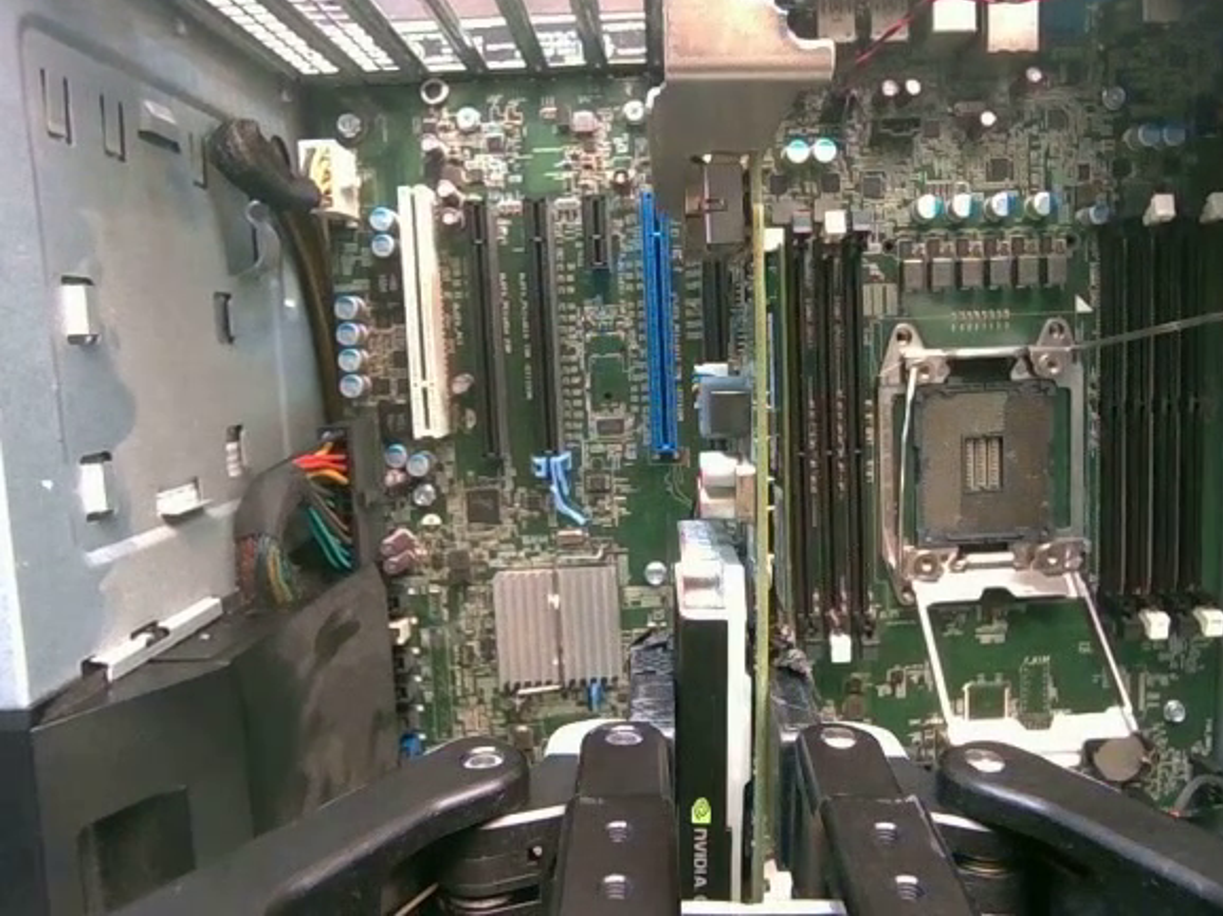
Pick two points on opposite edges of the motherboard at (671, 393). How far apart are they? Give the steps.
True size ~ 31.7 cm
Edges: (343, 390), (1217, 398)
Apparent size = sqrt((1217 - 343)**2 + (398 - 390)**2) = 874 px
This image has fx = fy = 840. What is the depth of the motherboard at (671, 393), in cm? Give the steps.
Distance from the camera = focal length * true size / apparent size = 840 * 31.7 / 874 = 30.5 cm
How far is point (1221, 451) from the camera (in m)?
0.306
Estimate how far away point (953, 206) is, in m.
0.292
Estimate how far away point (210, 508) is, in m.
0.225
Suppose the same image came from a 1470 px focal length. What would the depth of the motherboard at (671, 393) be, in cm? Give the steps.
Distance from the camera = focal length * true size / apparent size = 1470 * 31.7 / 874 = 53.3 cm
